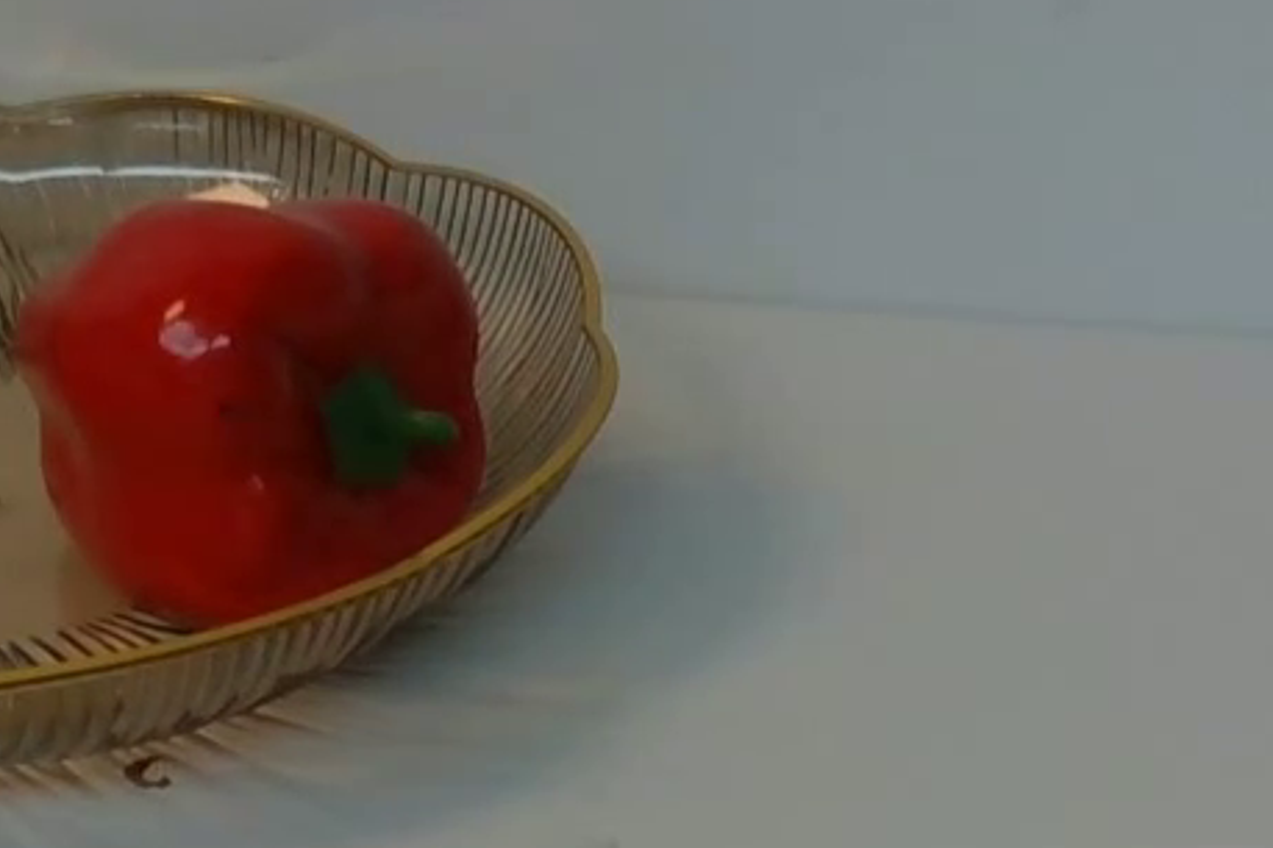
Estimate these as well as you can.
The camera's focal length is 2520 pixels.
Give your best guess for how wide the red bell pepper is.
7.5 cm
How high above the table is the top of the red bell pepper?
7.0 cm
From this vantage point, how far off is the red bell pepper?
40.3 cm
